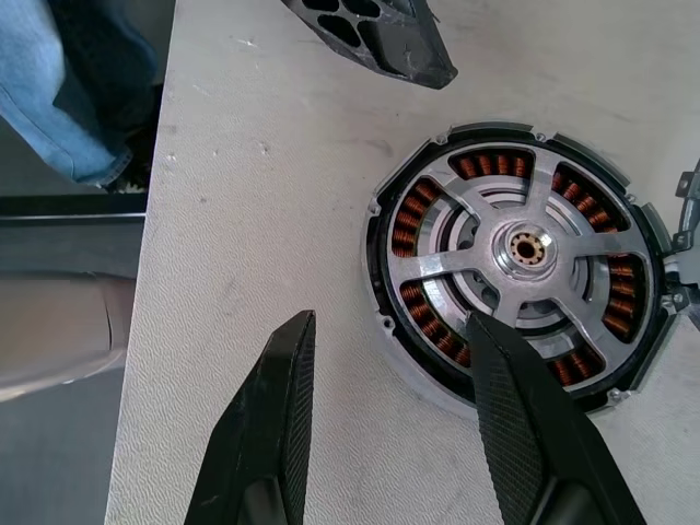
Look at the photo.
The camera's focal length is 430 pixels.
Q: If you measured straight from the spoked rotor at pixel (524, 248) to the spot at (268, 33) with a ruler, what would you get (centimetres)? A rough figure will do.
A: Around 14 centimetres.
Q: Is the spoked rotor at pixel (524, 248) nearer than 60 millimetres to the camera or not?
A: No.
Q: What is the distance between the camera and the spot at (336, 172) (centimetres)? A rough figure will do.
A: Around 16 centimetres.
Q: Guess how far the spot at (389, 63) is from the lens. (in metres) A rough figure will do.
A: Around 0.11 metres.
